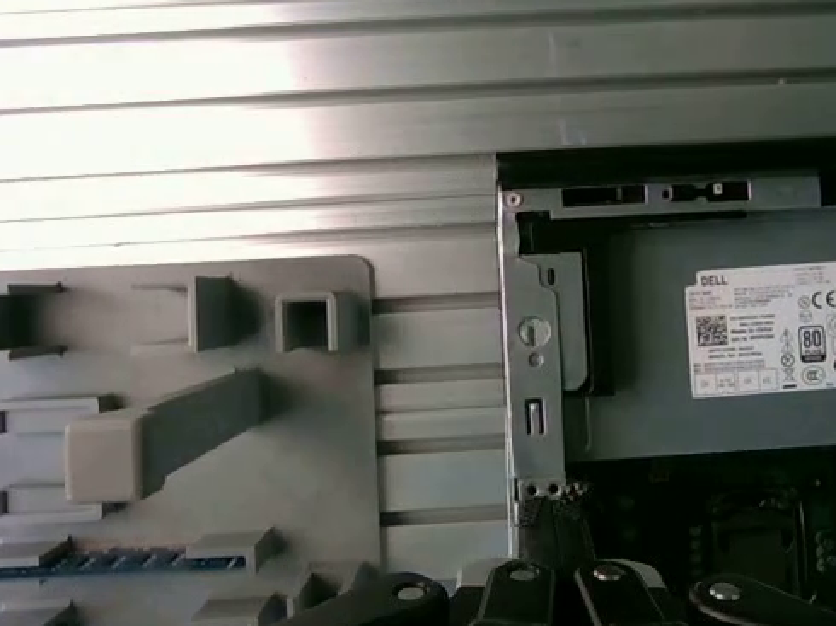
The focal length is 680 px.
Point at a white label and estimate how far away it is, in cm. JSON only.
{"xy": [809, 326], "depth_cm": 22.6}
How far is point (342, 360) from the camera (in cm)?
37.3
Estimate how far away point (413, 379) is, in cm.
38.2
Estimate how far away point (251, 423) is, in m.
0.362
